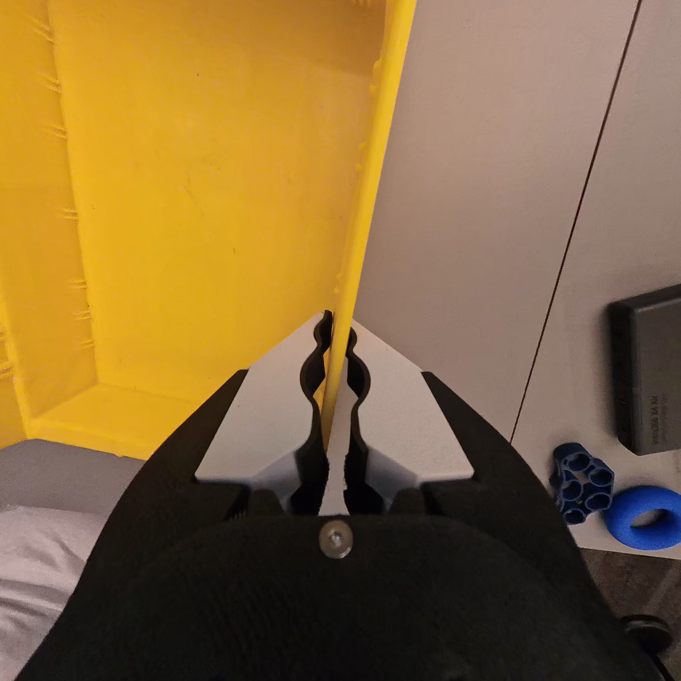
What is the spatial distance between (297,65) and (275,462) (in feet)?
0.66

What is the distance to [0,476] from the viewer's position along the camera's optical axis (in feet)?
0.94

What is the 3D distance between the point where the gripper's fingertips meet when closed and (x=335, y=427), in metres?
0.12

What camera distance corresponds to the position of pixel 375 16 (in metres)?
0.15

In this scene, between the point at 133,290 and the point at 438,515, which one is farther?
the point at 133,290

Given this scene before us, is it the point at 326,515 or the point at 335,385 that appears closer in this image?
the point at 326,515

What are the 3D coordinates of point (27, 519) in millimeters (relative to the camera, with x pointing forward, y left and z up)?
(372, 407, -233)

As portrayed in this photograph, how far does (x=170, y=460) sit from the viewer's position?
68 millimetres

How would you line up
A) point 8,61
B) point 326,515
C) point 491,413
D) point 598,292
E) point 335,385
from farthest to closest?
point 491,413
point 598,292
point 8,61
point 335,385
point 326,515

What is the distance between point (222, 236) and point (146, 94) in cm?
8.5

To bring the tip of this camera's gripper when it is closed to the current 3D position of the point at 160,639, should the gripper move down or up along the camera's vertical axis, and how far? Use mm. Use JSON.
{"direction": "down", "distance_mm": 55}

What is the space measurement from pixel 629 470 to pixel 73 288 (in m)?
0.48

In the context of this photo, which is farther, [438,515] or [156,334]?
[156,334]

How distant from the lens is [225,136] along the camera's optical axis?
171 millimetres

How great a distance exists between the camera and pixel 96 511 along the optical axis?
0.962 feet

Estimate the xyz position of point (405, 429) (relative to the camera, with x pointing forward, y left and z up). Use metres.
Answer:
(0.075, -0.017, -0.023)

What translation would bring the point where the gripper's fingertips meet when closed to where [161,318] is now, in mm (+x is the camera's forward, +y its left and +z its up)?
(61, 133, 3)

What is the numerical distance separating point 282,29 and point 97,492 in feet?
1.32

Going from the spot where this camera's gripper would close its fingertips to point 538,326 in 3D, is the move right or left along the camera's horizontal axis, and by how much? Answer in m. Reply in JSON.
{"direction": "right", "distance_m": 0.155}

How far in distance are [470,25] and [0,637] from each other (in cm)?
73.5

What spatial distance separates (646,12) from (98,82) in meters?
0.31

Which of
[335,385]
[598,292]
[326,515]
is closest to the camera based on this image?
[326,515]

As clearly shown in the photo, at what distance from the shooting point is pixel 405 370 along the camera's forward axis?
0.10 meters

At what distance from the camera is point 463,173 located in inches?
7.48

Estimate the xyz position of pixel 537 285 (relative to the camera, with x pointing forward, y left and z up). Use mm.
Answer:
(211, -146, 41)

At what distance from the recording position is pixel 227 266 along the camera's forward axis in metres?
0.20

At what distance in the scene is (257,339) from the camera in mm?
214
